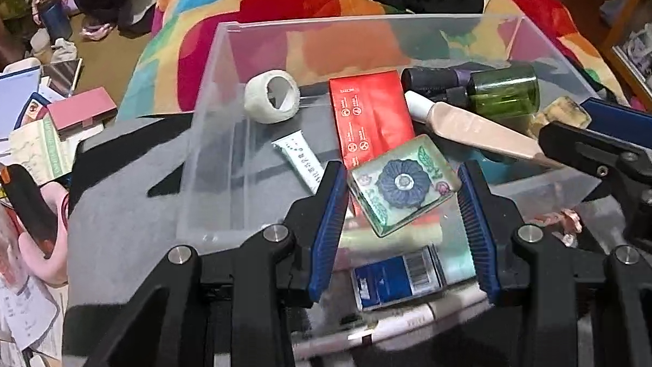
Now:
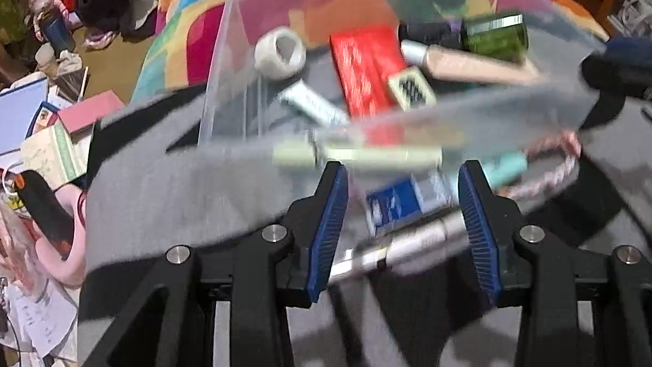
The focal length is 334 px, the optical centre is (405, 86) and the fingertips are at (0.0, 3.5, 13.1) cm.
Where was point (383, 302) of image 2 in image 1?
out of view
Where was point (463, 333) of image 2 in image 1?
out of view
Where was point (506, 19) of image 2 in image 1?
[518, 77]
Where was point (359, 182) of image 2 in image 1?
[350, 257]
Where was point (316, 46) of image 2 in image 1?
[313, 85]
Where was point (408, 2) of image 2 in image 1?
[415, 40]
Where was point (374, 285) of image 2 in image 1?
[356, 360]
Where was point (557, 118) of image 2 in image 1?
[562, 193]
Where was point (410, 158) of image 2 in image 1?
[403, 238]
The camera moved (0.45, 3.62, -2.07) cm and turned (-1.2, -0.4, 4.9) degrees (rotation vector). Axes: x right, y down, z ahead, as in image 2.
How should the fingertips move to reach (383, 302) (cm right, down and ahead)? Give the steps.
Same point in image 1: out of view, so can't triangulate
Depth ≈ 14.8 cm
Right of the camera ≈ -1.1 cm
Down from the camera ≈ 11.3 cm
From the fingertips = (right, down, depth) − fingertips = (-1.1, 11.3, 14.8) − (0.0, 3.5, 13.1) = (-1.1, 7.8, 1.7) cm
If I closed now, would that point be between the fingertips? no
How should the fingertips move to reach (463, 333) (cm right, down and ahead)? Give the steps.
Same point in image 1: out of view, so can't triangulate
Depth ≈ 13.5 cm
Right of the camera ≈ 3.0 cm
Down from the camera ≈ 12.7 cm
From the fingertips = (right, down, depth) − fingertips = (3.0, 12.7, 13.5) − (0.0, 3.5, 13.1) = (3.0, 9.2, 0.4) cm
If I closed now, would that point be between the fingertips? no
